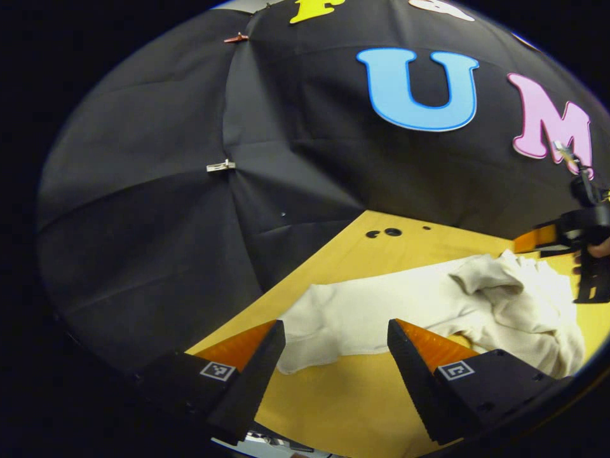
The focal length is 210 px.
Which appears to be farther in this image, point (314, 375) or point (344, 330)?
point (344, 330)

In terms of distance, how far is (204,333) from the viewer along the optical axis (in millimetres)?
609

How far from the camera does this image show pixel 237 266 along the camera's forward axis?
0.703 m

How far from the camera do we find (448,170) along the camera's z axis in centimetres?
44.2

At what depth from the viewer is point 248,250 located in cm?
73.1

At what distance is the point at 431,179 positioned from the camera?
49.5 centimetres

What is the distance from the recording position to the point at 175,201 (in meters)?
0.523

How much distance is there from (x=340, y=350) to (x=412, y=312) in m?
0.140

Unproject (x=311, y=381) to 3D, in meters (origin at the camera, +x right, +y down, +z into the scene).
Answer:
(-0.002, 0.220, 0.191)

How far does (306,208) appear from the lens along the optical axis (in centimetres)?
74.8

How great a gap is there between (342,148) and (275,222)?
0.378m

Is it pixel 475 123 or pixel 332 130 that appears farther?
pixel 332 130

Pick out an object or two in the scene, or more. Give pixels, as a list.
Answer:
- table (344,394)

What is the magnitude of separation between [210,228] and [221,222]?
0.151ft

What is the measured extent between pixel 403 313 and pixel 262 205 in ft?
1.941

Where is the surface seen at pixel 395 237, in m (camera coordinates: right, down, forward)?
(0.246, 0.026, 0.515)

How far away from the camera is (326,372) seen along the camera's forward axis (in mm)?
202

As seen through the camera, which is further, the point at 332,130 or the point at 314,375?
the point at 332,130
